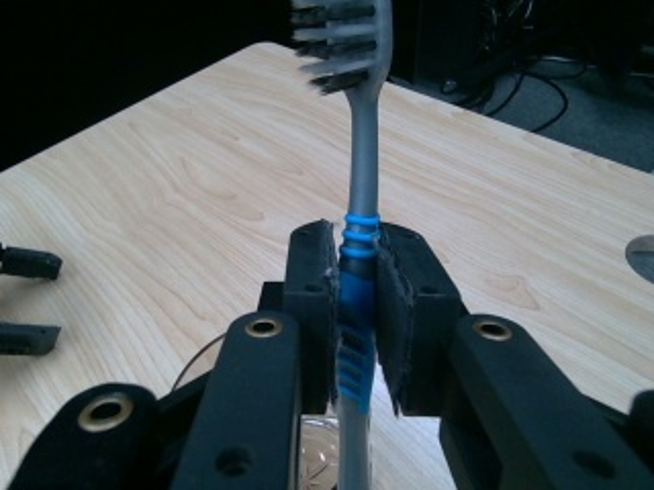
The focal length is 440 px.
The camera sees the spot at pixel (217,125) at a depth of 0.487 m.
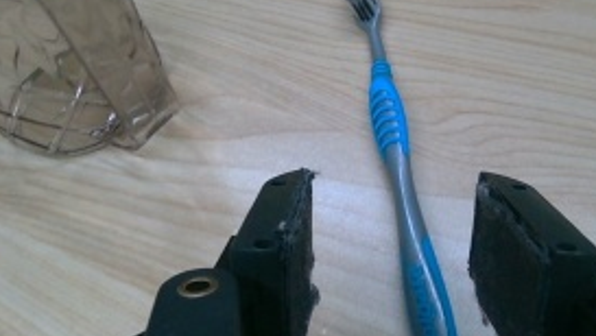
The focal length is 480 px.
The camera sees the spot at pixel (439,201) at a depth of 0.161 m.
